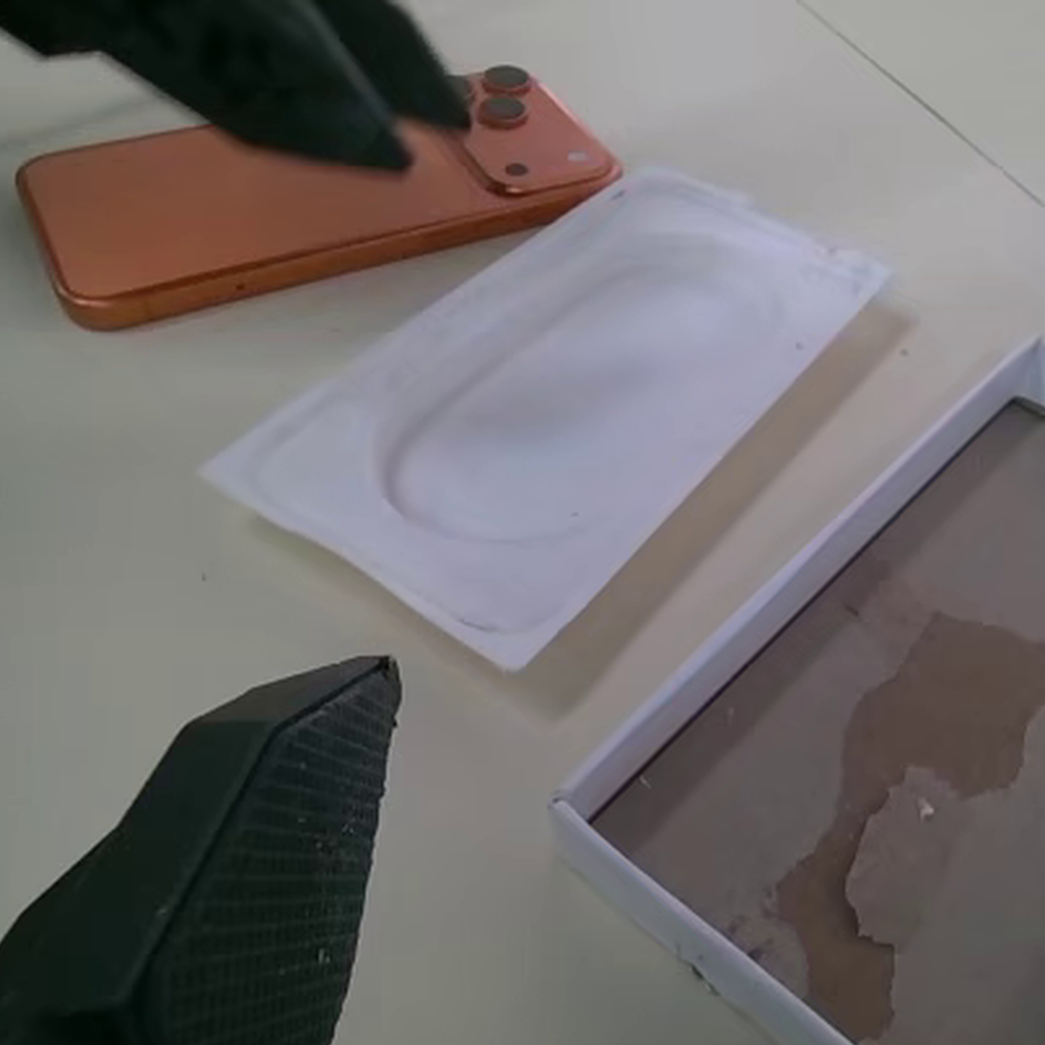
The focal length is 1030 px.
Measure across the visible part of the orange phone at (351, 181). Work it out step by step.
True size: about 15.7 cm
Opposite edges: (43, 250), (587, 129)
Size in the image = sqrt((587 - 43)^2 + (250 - 129)^2) = 557 px
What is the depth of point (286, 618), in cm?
22.3
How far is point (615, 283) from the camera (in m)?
0.291
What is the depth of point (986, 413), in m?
0.272
